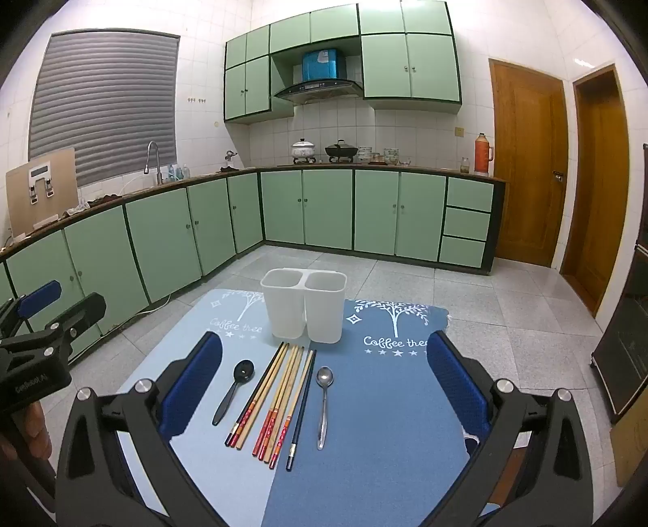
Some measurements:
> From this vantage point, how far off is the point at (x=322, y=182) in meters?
2.01 metres
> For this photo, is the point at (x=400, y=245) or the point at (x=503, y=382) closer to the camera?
the point at (x=503, y=382)
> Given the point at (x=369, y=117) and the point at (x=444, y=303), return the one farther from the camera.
the point at (x=369, y=117)
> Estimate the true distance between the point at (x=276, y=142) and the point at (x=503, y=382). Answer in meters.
2.97 metres
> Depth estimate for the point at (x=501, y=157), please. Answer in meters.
1.73 metres
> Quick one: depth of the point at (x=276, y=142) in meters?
2.58 metres
